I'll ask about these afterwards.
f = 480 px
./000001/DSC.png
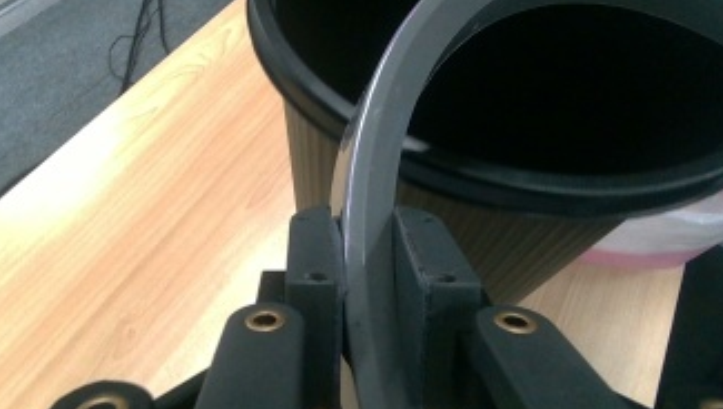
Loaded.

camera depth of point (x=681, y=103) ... 25.7 centimeters
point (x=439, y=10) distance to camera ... 12.4 centimeters
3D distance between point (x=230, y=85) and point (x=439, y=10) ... 47.7 centimeters
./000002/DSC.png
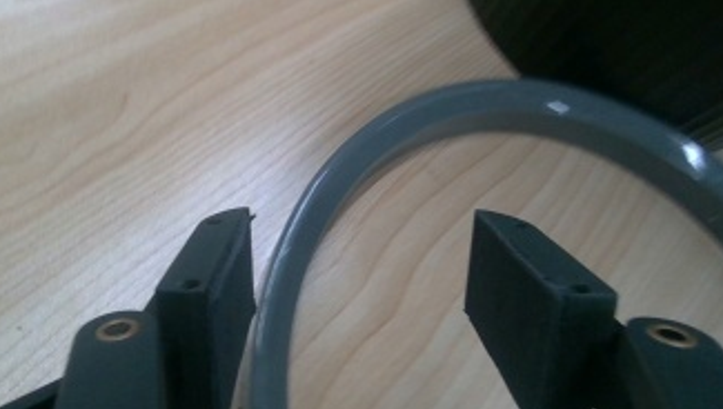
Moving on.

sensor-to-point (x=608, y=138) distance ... 23.0 centimeters
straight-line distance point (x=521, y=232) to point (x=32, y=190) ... 15.1 centimeters
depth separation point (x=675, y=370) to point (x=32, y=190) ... 8.6 centimeters
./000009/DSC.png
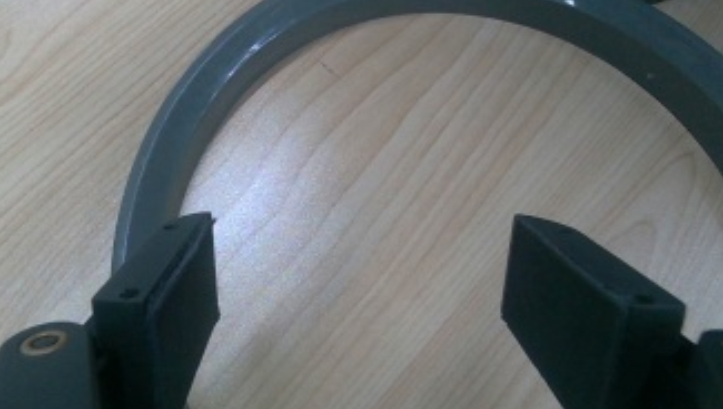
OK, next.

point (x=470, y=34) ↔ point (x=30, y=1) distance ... 18.2 centimeters
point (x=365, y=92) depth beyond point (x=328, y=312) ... 3.2 centimeters
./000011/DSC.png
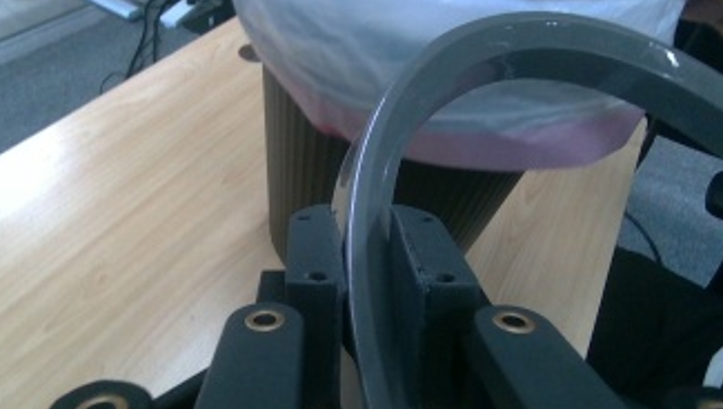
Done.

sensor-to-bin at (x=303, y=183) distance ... 35.4 centimeters
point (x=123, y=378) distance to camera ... 35.5 centimeters
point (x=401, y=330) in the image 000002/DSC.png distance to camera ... 17.0 centimeters
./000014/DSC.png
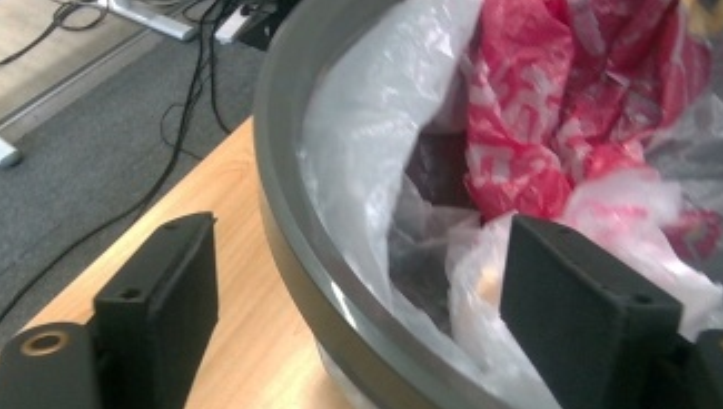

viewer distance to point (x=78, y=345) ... 6.3 centimeters
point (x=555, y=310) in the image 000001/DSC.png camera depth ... 44.1 centimeters
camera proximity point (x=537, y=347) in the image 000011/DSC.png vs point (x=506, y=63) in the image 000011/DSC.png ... point (x=537, y=347) in the image 000011/DSC.png
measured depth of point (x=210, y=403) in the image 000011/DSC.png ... 5.3 centimeters
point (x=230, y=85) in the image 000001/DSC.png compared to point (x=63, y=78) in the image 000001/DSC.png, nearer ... point (x=230, y=85) in the image 000001/DSC.png
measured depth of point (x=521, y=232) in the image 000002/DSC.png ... 9.7 centimeters
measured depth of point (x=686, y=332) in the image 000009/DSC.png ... 18.5 centimeters
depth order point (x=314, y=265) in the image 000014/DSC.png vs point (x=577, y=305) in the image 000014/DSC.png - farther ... point (x=314, y=265) in the image 000014/DSC.png
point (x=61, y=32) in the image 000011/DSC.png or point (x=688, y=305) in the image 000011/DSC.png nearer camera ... point (x=688, y=305) in the image 000011/DSC.png
